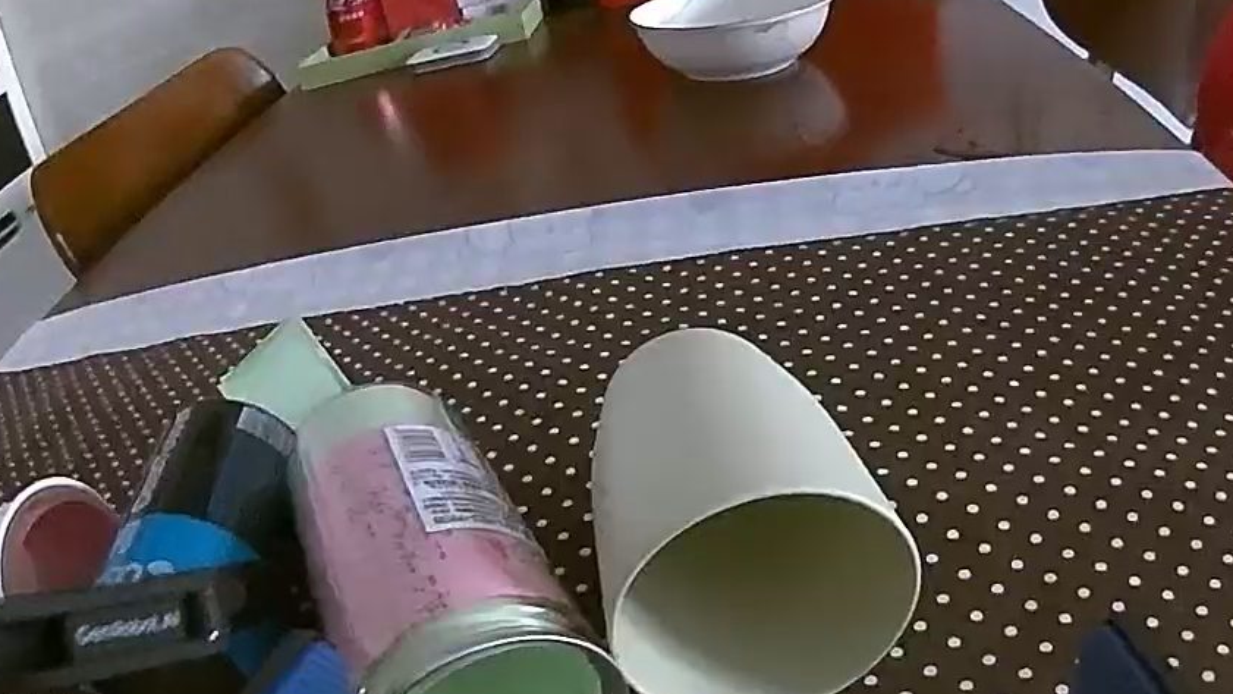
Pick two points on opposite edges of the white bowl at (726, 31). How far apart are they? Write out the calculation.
True size ≈ 14.5 cm
Edge pixels: (641, 39), (824, 22)
Apparent size = √((824 − 641)² + (39 − 22)²) = 184 px
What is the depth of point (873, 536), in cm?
22.8
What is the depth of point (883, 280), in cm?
41.3
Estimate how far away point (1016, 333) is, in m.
0.367
